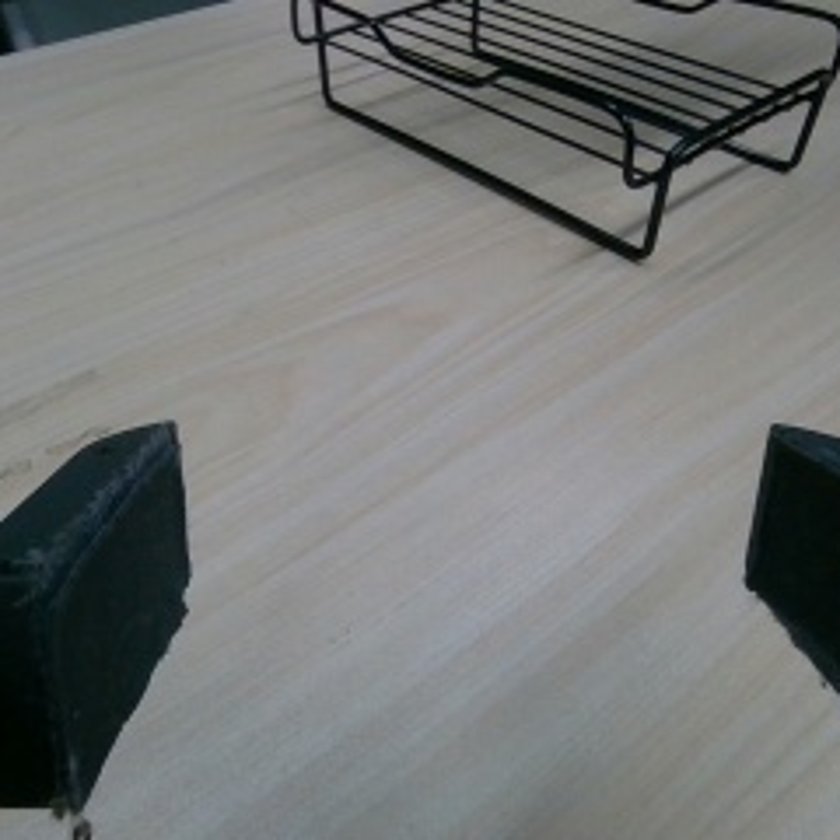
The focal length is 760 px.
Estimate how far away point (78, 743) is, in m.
0.069
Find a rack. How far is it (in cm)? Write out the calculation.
Pixel: (666, 92)
Opposite edges: (369, 129), (810, 129)
Span in the image = 810 − 369 = 441 px
True span ≈ 21.0 cm
Depth = focal length × true span / span in the image = 760 × 21.0 / 441 = 36.2 cm
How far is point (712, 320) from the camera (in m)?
0.259
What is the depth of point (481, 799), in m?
0.153
